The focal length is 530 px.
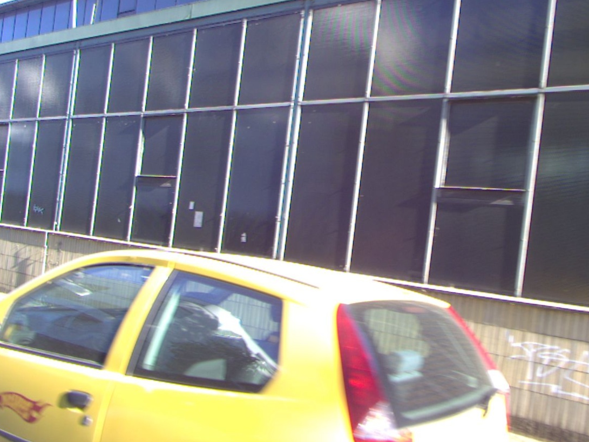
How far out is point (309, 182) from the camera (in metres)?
6.55

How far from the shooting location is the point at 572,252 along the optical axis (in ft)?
15.0

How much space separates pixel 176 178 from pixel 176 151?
16.2 inches

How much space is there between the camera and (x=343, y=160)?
6244mm

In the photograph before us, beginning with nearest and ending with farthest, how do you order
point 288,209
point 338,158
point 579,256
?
1. point 579,256
2. point 338,158
3. point 288,209

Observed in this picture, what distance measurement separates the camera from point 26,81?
1091 cm

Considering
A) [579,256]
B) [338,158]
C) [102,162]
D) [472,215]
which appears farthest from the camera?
[102,162]

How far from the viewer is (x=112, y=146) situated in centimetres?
899

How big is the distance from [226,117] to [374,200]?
264cm

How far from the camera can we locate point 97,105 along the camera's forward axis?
9382 mm

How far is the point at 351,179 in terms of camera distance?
6.13 meters

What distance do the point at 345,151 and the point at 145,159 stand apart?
3586 mm

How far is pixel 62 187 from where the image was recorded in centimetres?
979

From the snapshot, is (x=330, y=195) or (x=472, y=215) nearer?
(x=472, y=215)

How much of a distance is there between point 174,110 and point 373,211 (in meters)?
3.80

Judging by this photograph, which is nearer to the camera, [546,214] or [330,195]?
[546,214]

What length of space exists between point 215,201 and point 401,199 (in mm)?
2835

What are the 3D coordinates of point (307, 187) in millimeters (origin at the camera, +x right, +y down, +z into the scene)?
(178, -378, 6461)

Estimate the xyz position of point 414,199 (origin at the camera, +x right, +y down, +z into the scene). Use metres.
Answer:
(1.27, -0.22, 5.57)

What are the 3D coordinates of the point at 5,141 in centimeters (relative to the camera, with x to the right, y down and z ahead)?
(-548, -143, 1112)

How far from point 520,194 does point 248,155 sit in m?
3.61

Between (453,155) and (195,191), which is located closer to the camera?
(453,155)

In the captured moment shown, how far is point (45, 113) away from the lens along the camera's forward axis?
10.3 m
